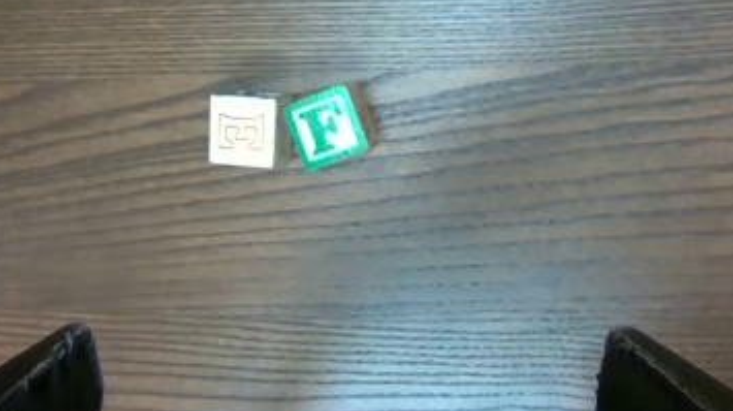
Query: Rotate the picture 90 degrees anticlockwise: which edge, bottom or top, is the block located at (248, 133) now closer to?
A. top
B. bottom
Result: B.
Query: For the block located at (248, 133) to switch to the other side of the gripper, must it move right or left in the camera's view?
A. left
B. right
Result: B.
